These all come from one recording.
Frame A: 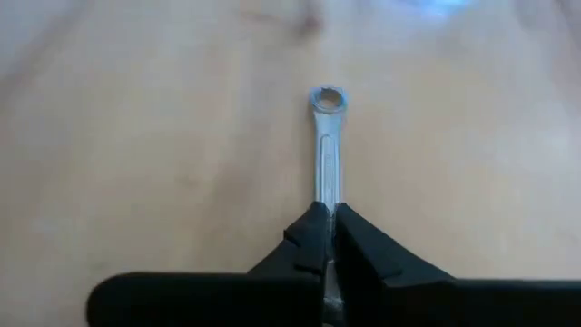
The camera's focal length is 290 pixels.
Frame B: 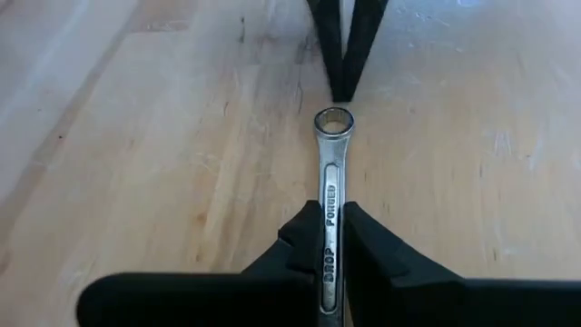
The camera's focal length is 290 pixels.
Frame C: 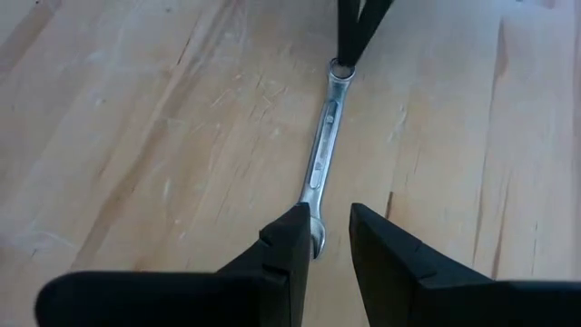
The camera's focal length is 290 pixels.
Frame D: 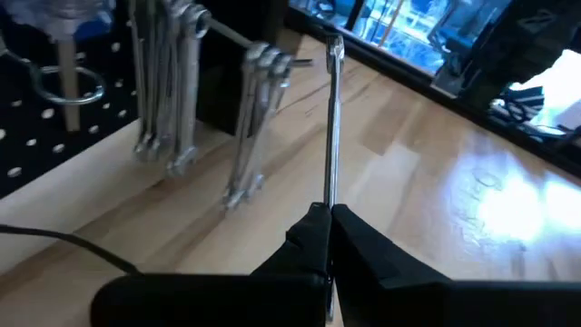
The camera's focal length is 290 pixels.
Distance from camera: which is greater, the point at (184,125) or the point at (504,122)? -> point at (504,122)
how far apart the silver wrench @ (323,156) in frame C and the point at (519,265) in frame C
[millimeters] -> 108
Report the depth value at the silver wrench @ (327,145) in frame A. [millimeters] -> 107
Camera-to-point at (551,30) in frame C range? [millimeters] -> 184
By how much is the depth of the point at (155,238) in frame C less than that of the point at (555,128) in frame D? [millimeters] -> 387
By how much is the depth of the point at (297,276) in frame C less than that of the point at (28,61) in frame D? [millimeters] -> 58
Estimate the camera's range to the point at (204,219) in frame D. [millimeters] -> 216
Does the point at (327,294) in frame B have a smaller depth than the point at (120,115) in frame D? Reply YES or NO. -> YES
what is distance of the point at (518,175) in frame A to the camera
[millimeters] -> 110
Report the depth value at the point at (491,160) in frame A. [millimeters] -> 110
